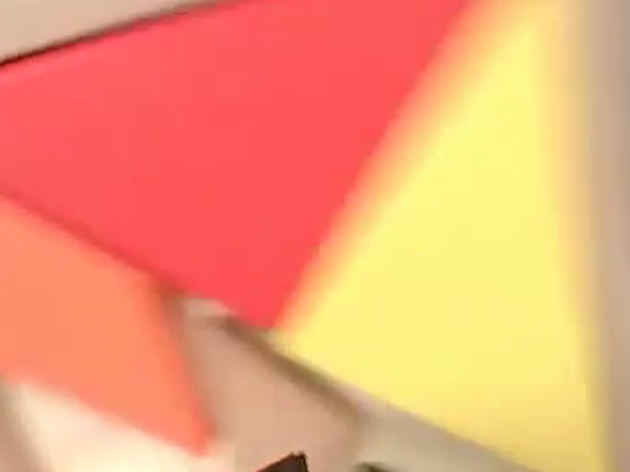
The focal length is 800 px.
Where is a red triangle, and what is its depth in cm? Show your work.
Pixel: (199, 141)
Edge pixels: (187, 13), (273, 322)
Size in pixels = sqrt((273 - 187)^2 + (322 - 13)^2) = 321 px
Physical size ≈ 4.6 cm
Depth = focal length * physical size / size in pixels = 800 * 4.6 / 321 = 11.5 cm
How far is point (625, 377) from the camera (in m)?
0.136
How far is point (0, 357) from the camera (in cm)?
12.7
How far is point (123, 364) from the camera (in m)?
0.129
